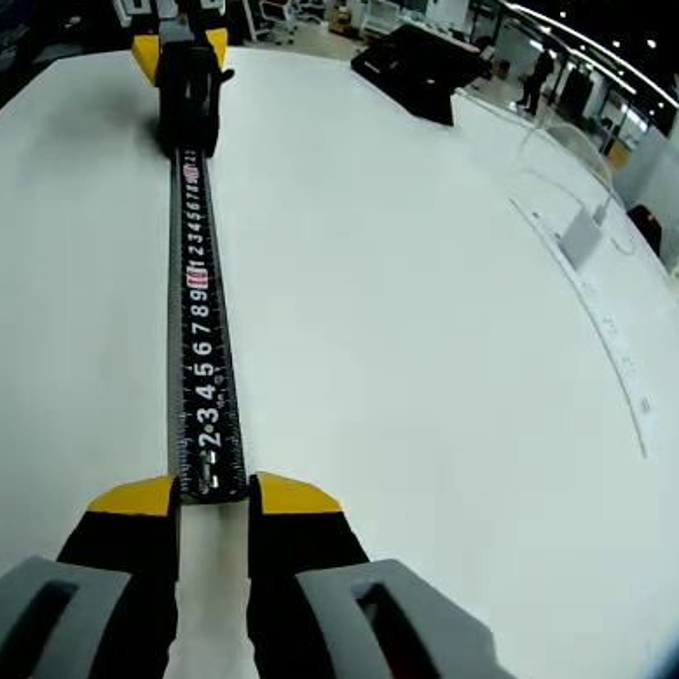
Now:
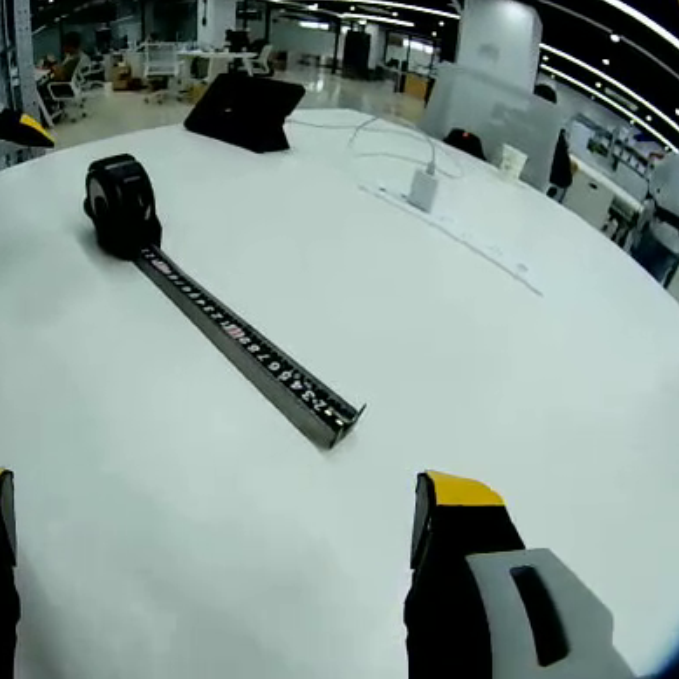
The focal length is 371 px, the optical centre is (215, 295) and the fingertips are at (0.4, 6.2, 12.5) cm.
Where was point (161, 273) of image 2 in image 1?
[183, 180]
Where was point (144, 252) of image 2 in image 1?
[186, 153]
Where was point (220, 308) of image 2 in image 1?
[210, 243]
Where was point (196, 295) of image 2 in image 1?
[197, 217]
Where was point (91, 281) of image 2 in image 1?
[121, 167]
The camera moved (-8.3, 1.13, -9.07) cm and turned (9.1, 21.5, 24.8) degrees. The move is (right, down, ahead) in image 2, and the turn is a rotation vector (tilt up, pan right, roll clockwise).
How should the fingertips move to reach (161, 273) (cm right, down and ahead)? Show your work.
Match in image 1: (183, 180)
Lens distortion: small
With the camera's turn undone = (183, 180) rotated by (-9.1, -21.5, -24.8) degrees = (-1, 288)
Disparity in x = -1 - 161 = -162 px
Pixels from centre = -1 - 215 = -216 px
Depth = (focal length * move right - pixels from centre * move ahead) / disparity = (371 * (-8.3) - (-216) * (-9.07)) / (-162) = (-3079.3 - 1959.12) / (-162) = -5038.42 / (-162) = 31.1 cm
Right of the camera = (x - centre x) * depth / focal length = (161 - 215) * 31.1 / 371 = -4.5 cm
Down from the camera = (y - centre y) * depth / focal length = (273 - 295) * 31.1 / 371 = -1.8 cm
From the fingertips = (right, down, depth) - fingertips = (-4.5, -1.8, 31.1) - (0.4, 6.2, 12.5) = (-4.9, -8.0, 18.6) cm
If I closed now, would that point be between the fingertips? no
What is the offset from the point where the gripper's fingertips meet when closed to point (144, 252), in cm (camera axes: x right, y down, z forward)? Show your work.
Match in image 1: (186, 153)
Lens distortion: small
With the camera's turn undone = (186, 153) rotated by (-9.1, -21.5, -24.8) degrees = (-9, 261)
Disparity in x = -9 - 144 = -153 px
Pixels from centre = -9 - 215 = -224 px
Depth = (focal length * move right - pixels from centre * move ahead) / disparity = (371 * (-8.3) - (-224) * (-9.07)) / (-153) = (-3079.3 - 2031.68) / (-153) = -5110.98 / (-153) = 33.4 cm
Right of the camera = (x - centre x) * depth / focal length = (144 - 215) * 33.4 / 371 = -6.4 cm
Down from the camera = (y - centre y) * depth / focal length = (252 - 295) * 33.4 / 371 = -3.9 cm
From the fingertips = (right, down, depth) - fingertips = (-6.4, -3.9, 33.4) - (0.4, 6.2, 12.5) = (-6.8, -10.1, 20.9) cm
If I closed now, would that point be between the fingertips? no
